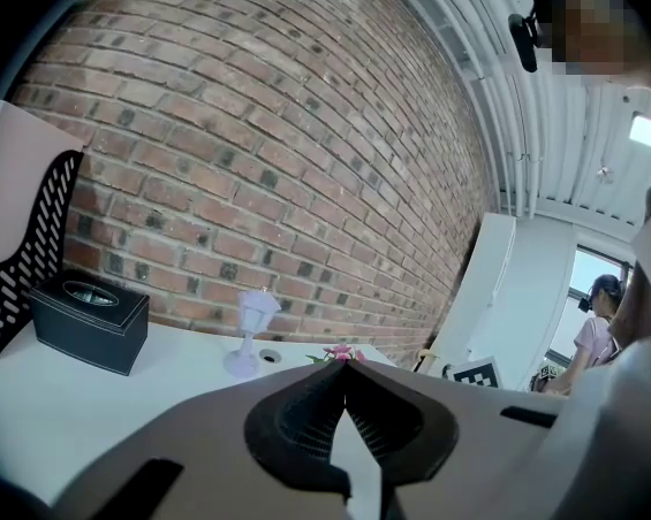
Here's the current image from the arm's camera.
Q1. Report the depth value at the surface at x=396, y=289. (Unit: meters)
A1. 0.759 m

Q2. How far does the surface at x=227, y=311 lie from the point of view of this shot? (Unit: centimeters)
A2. 41.1 cm

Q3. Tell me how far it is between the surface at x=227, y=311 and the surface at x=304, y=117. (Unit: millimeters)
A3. 533 mm

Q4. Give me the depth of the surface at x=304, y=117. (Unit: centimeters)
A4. 38.3 cm

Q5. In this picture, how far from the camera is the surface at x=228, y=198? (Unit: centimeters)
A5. 35.7 cm

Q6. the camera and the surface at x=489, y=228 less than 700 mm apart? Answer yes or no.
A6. no

